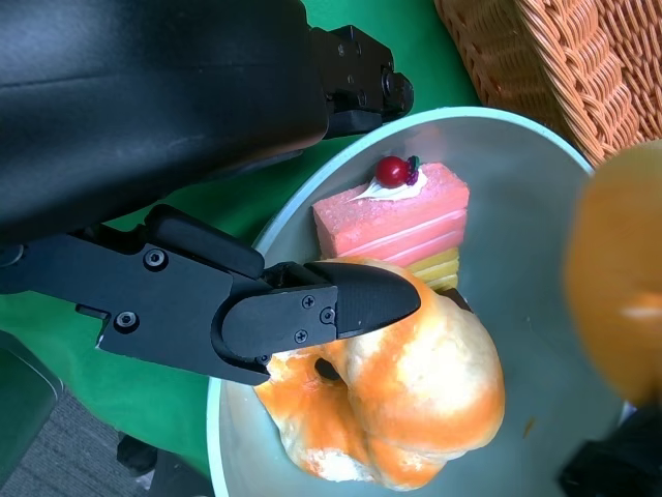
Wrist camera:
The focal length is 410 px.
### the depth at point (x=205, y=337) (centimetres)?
I'd estimate 10.3 cm.

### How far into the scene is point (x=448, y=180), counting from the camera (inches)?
That's 6.8 in.

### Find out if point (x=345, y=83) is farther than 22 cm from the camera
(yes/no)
no

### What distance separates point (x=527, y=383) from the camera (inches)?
Depth: 8.9 in.

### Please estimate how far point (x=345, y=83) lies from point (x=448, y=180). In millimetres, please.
approx 65 mm

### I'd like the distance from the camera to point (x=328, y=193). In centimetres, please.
16.3 cm.

